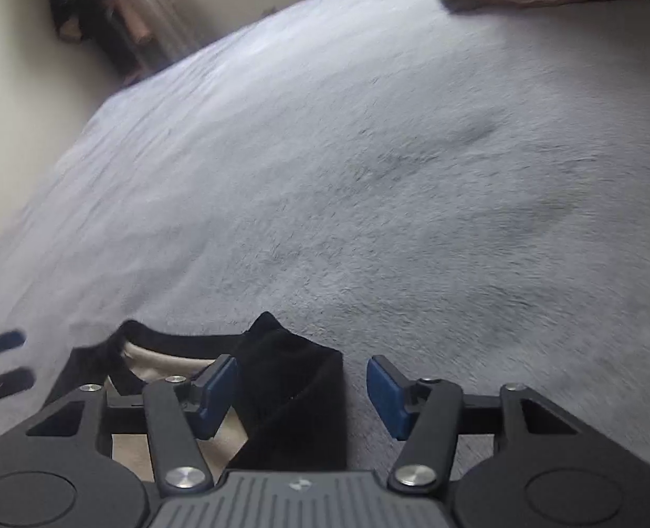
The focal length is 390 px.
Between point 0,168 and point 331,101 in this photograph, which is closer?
point 331,101

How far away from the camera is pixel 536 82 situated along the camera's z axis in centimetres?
27.4

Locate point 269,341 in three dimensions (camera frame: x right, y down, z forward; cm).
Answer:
(-3.0, 4.2, 20.7)

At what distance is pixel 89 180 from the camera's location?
29.17 inches

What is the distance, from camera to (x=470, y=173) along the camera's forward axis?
24.4 cm

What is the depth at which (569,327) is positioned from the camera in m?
0.15

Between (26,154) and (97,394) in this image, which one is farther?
(26,154)

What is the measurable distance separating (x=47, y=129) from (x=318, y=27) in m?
1.85

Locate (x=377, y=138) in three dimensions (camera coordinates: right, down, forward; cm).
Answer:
(4.6, -10.7, 31.9)

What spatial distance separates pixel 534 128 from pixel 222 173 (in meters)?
0.32

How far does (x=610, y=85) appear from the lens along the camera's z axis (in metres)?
0.23

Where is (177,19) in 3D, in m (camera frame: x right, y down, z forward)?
(-0.877, -1.505, 1.926)

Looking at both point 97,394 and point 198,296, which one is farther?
point 198,296

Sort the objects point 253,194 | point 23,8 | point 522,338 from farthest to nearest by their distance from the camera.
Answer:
point 23,8
point 253,194
point 522,338

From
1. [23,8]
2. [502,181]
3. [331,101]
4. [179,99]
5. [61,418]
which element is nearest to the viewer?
[61,418]

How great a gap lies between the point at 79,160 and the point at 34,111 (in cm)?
118.1

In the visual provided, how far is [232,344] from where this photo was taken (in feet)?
0.76

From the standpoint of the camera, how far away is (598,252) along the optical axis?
0.17m

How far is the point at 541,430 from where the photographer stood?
0.240ft

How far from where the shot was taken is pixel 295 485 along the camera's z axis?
0.06 m

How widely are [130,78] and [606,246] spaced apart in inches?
104.82

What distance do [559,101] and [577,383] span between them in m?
0.22

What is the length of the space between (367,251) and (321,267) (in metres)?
0.03
